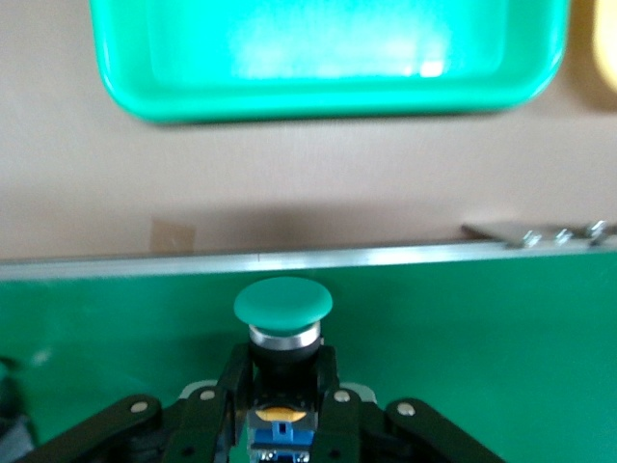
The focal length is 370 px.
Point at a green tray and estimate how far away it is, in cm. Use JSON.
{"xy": [187, 60], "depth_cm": 22.4}
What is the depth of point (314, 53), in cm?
22.2
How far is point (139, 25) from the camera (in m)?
0.22
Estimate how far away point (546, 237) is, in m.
0.18
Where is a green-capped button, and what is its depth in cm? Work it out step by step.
Location: (281, 303)
Opposite edges: (234, 303), (332, 303)
Apparent size = 332 - 234 = 98 px
Actual size ≈ 3.9 cm
Distance from the camera = focal length · actual size / apparent size = 370 · 3.9 / 98 = 14.7 cm
